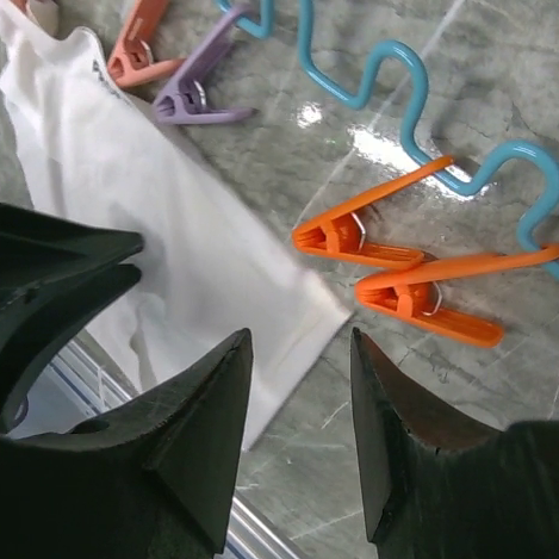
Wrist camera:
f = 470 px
In the image, the orange clip at [334, 235] is, relative to the purple clip at [180, 104], on the right.
In this shot, the vertical image direction of the thin orange-red clip at [132, 68] with respect to the orange clip at [334, 235] is up.
The gripper backs away from the thin orange-red clip at [132, 68] by moving to the right.
Looking at the image, the purple clip at [180, 104] is positioned relative to the orange clip at [334, 235] in this vertical direction: up.
